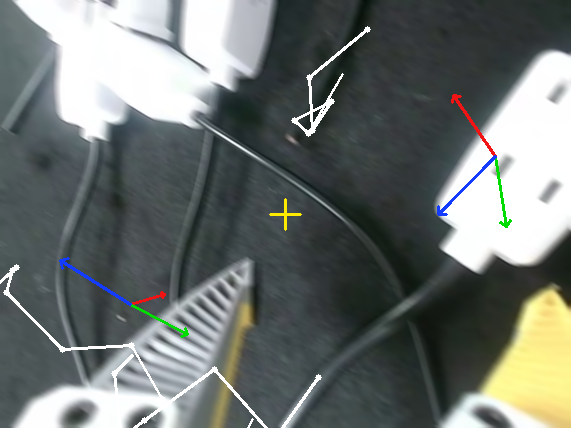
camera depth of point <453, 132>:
0.128 m
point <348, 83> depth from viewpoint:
0.144 m
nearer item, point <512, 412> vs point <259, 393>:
Point <512, 412>
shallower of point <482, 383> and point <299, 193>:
Point <482, 383>
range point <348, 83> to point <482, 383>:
0.105 m
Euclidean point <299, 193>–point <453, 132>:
0.055 m
